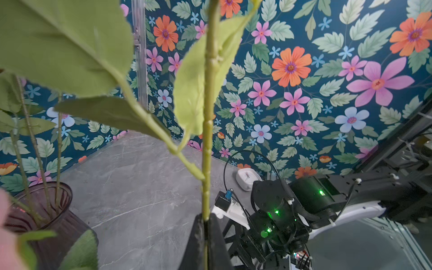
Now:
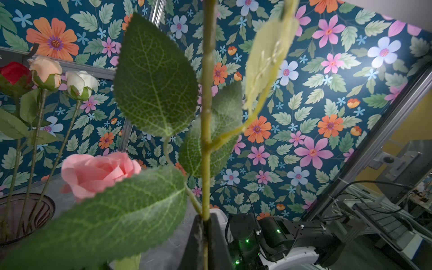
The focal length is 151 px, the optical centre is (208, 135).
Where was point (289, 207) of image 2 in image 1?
[336, 158]
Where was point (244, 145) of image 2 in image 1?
[274, 93]
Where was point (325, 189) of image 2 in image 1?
[393, 132]
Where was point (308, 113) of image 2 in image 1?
[375, 22]
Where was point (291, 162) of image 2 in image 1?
[341, 103]
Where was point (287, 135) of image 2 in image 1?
[337, 66]
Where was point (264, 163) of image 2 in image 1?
[302, 110]
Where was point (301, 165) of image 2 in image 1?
[356, 105]
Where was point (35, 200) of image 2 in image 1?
[54, 188]
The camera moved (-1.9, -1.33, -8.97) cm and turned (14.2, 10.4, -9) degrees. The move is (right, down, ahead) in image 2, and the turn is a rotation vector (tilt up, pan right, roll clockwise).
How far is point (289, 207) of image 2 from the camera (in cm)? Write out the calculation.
Match in image 1: (336, 158)
Lens distortion: small, but non-square pixels can throw off triangulation
Depth by eye ≈ 73.2 cm
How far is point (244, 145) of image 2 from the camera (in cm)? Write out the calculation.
Match in image 1: (274, 93)
Lens distortion: small
With the camera's turn undone = (274, 93) rotated by (-14.2, -10.4, 9) degrees = (244, 140)
Parallax in y = 140 - 145 = -5 px, too small to triangulate
Depth by eye ≈ 72.5 cm
